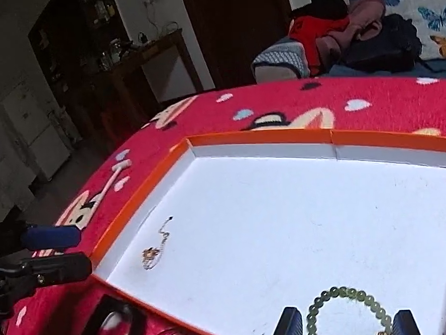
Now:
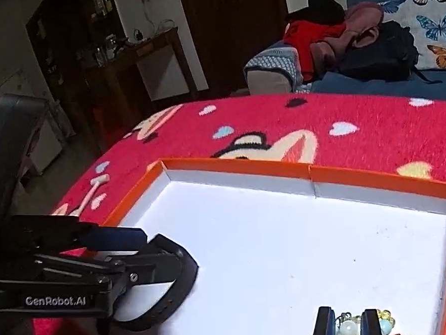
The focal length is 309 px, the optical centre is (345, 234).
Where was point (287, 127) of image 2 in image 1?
[304, 106]
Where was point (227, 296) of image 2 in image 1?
[259, 246]
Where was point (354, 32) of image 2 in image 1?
[358, 26]
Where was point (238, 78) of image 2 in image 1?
[244, 76]
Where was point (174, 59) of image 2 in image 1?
[179, 60]
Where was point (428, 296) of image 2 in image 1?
[445, 234]
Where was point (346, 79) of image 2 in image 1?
[352, 71]
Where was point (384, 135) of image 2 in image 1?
[395, 108]
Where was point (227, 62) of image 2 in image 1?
[232, 61]
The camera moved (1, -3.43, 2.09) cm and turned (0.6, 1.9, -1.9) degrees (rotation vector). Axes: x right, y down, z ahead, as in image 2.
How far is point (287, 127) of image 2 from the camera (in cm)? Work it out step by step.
Match in image 1: (304, 106)
Lens distortion: too large to triangulate
Estimated depth ~ 35.3 cm
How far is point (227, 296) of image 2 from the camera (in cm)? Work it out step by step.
Match in image 1: (259, 246)
Lens distortion: too large to triangulate
Estimated depth ~ 20.3 cm
